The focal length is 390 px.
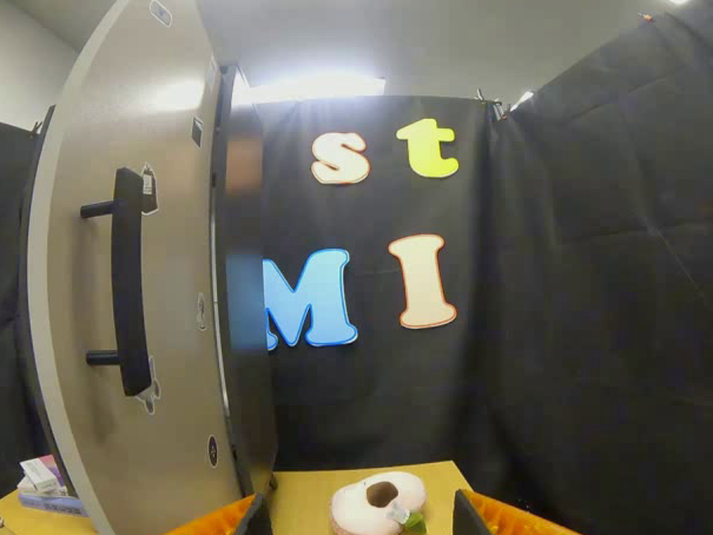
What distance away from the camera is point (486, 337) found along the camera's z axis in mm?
308

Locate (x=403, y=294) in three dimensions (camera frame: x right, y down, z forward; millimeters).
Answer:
(38, 23, 314)

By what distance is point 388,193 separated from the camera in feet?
1.09

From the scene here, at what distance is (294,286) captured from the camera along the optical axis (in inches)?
12.31

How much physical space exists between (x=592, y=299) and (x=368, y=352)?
0.18 meters

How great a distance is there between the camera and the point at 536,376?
263 mm

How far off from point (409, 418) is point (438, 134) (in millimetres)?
296

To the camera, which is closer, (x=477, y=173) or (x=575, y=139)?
(x=575, y=139)

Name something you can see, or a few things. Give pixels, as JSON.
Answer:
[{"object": "pink donut-shaped toy", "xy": [375, 509]}]

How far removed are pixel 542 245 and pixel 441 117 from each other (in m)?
0.18

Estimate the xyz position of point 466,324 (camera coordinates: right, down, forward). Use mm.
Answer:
(91, 50, 309)

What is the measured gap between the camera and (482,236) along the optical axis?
1.069 ft

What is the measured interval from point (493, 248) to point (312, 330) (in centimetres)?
17.1

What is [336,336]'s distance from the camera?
0.31 metres

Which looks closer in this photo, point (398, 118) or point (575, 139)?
point (575, 139)

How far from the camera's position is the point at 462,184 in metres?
0.34

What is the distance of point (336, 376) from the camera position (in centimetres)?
30.2
